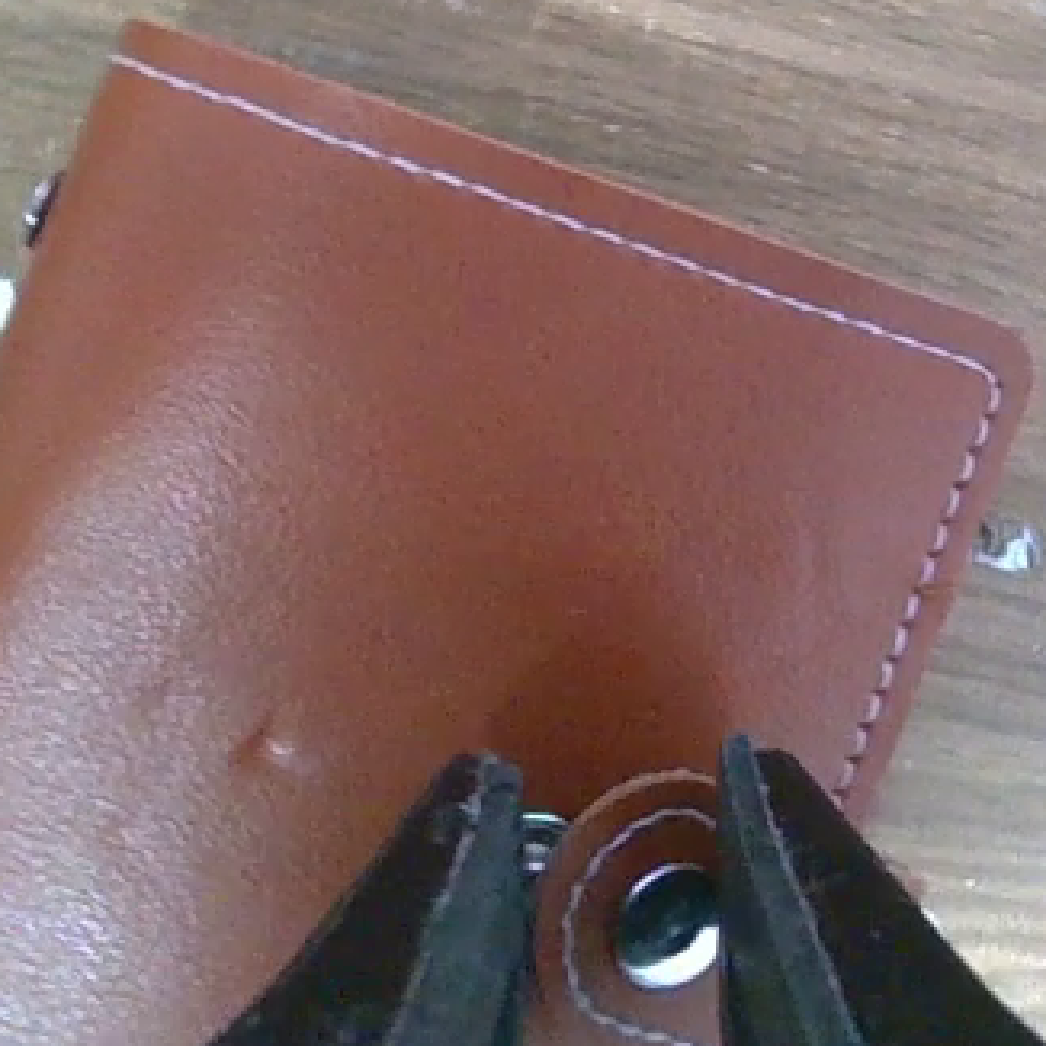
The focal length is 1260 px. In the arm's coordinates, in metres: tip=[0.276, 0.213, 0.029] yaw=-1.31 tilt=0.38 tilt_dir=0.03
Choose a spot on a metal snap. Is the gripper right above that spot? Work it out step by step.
Metal snap: at (665, 941)
Where the gripper would land: (624, 824)
Gap right in the picture ≈ 0.003 m
Gap up in the picture ≈ -0.007 m
Picture right, in the arm's axes = (cos(yaw), sin(yaw)) = (cos(-1.31), sin(-1.31)) = (0.258, -0.966)
Picture up, in the arm's axes = (-sin(yaw), cos(yaw)) = (0.966, 0.258)
Move = gap right * picture right + gap up * picture up = 0.003 * (0.258, -0.966) + (-0.007) * (0.966, 0.258) = (-0.006, -0.005) m
New position = tip + move = (0.276, 0.213) + (-0.006, -0.005) = (0.270, 0.208) m
Length of the move = sqrt((-0.006)^2 + (-0.005)^2) = 0.008 m
Lined up (within 0.02 m)? 0.008 < 0.02, so yes
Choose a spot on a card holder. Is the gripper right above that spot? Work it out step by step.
Card holder: at (402, 444)
Where the gripper would land: (624, 824)
Gap right in the picture ≈ -0.016 m
Gap up in the picture ≈ 0.030 m
Picture right, in the arm's axes = (cos(yaw), sin(yaw)) = (cos(-1.31), sin(-1.31)) = (0.258, -0.966)
Picture up, in the arm's axes = (-sin(yaw), cos(yaw)) = (0.966, 0.258)
Move = gap right * picture right + gap up * picture up = -0.016 * (0.258, -0.966) + 0.030 * (0.966, 0.258) = (0.025, 0.023) m
New position = tip + move = (0.276, 0.213) + (0.025, 0.023) = (0.301, 0.236) m
Length of the move = sqrt(0.025^2 + 0.023^2) = 0.034 m
Lined up (within 0.02 m)? 0.034 >= 0.02, so no
